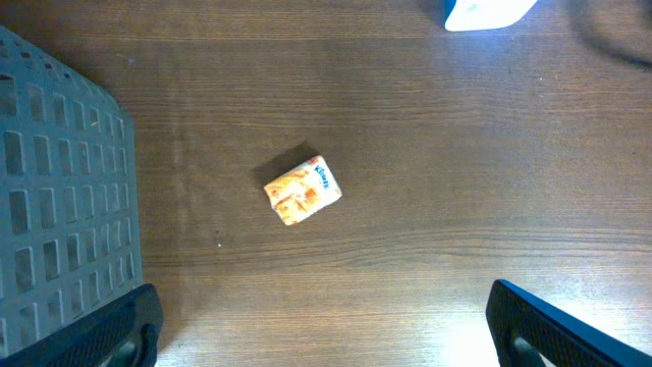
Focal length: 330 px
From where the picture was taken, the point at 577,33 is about forty-one centimetres away.
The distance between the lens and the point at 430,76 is forty centimetres.
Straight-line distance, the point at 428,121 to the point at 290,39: nineteen centimetres.
